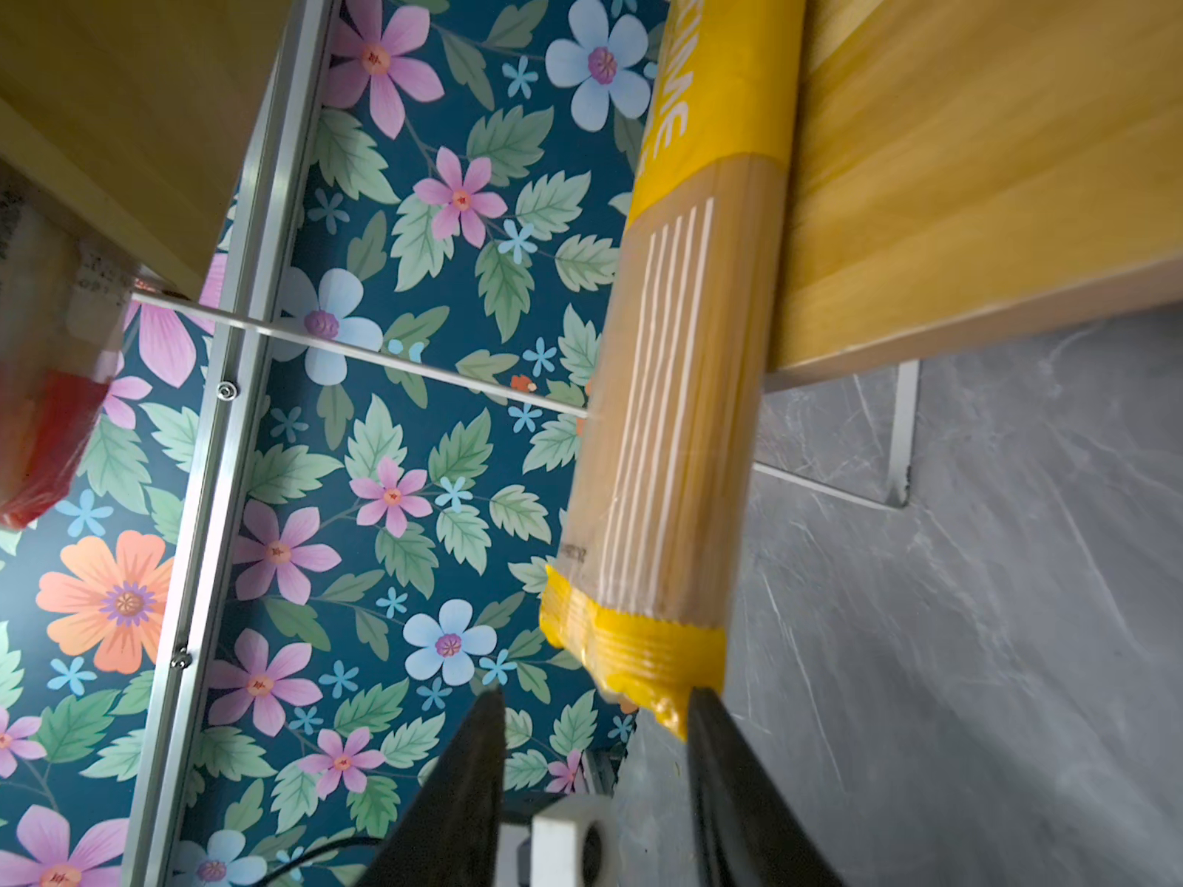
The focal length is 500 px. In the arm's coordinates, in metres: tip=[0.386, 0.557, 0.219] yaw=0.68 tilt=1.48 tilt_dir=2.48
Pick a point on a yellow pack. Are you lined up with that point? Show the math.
Yellow pack: at (662, 429)
Spot straight below the gripper: (656, 723)
Offset right in the picture ≈ 0.028 m
Offset up in the picture ≈ 0.051 m
Picture right, in the arm's axes = (cos(yaw), sin(yaw)) = (cos(0.68), sin(0.68)) = (0.778, 0.629)
Picture up, in the arm's axes = (-sin(yaw), cos(yaw)) = (-0.629, 0.778)
Move = offset right · picture right + offset up · picture up = 0.028 · (0.778, 0.629) + 0.051 · (-0.629, 0.778) = (-0.010, 0.057) m
Goal = tip + move = (0.386, 0.557) + (-0.010, 0.057) = (0.376, 0.614) m
Distance to move = √((-0.010)² + 0.057²) = 0.058 m
Lined up (within 0.02 m)? 0.058 ≥ 0.02, so no
